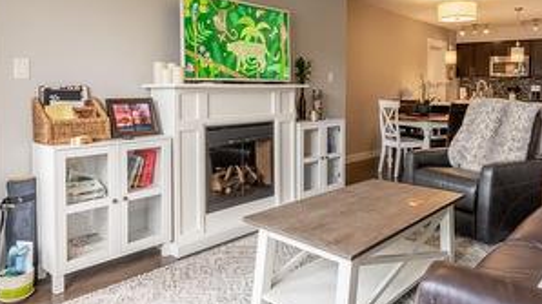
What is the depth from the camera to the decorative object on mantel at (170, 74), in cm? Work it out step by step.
Edge pixels: (152, 72), (184, 72)
Physical size parallel to the image plane ≈ 21.9 cm
Size in the image = 184 - 152 = 32 px
Focal length ≈ 420 px
Depth = focal length * physical size / size in the image = 420 * 21.9 / 32 = 287.4 cm
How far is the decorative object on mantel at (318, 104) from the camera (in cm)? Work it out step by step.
Edge pixels: (317, 87), (317, 120)
Physical size parallel to the image plane ≈ 33.3 cm
Size in the image = 120 - 87 = 33 px
Depth = focal length * physical size / size in the image = 420 * 33.3 / 33 = 423.8 cm
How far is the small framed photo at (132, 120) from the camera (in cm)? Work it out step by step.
Edge pixels: (108, 116), (158, 116)
Physical size parallel to the image plane ≈ 33.1 cm
Size in the image = 158 - 108 = 50 px
Depth = focal length * physical size / size in the image = 420 * 33.1 / 50 = 278.0 cm
